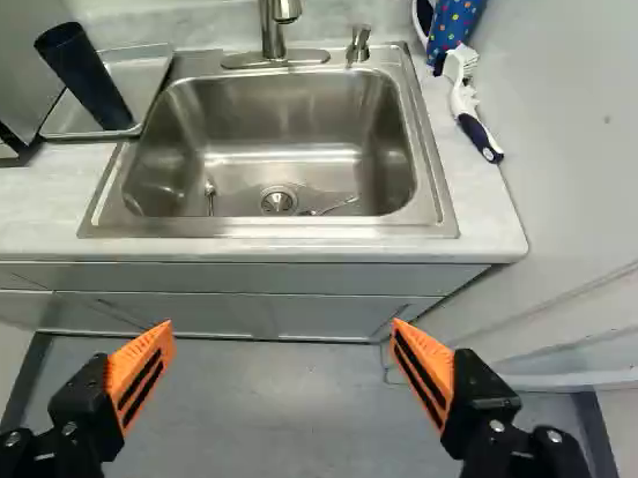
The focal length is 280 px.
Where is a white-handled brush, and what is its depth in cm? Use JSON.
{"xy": [460, 62], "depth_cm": 53.7}
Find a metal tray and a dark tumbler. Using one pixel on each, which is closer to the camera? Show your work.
Metal tray: at (136, 68), depth ≈ 70.0 cm
Dark tumbler: at (65, 47), depth ≈ 44.4 cm
Comparison: 44.4 < 70.0
Closer to the camera: dark tumbler
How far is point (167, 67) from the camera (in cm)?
66.6
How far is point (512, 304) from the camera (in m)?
0.43
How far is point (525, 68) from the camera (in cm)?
41.2
